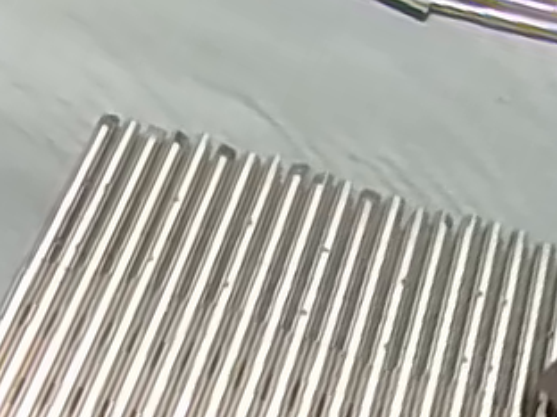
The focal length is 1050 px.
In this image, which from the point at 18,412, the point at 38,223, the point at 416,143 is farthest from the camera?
the point at 416,143

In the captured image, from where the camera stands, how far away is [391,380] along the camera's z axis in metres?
0.379

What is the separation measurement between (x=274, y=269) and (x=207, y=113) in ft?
0.259

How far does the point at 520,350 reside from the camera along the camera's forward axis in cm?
39.2

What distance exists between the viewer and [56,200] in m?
0.402

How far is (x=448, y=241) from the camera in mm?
414

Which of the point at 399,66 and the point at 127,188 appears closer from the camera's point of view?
the point at 127,188

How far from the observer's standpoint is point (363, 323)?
15.31 inches

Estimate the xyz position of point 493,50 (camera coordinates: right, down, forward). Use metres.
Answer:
(0.095, -0.070, 0.469)

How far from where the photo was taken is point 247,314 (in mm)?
385

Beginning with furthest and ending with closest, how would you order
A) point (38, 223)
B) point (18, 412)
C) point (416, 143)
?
point (416, 143) > point (38, 223) > point (18, 412)

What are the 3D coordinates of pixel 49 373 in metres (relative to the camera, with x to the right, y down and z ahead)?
(-0.080, 0.058, 0.363)

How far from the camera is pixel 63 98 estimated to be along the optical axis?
0.430 m

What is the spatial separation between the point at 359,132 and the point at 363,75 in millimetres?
31

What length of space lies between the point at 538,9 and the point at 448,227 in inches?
5.15

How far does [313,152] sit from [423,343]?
0.092 m

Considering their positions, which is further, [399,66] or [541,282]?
[399,66]

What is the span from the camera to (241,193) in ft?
1.354

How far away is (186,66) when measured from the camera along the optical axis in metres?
0.447

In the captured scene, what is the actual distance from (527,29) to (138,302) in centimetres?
22.3

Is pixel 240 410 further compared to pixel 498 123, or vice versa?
pixel 498 123

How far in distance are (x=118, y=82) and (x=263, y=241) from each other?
0.096 metres

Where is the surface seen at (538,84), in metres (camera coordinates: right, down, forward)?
(0.112, -0.054, 0.463)
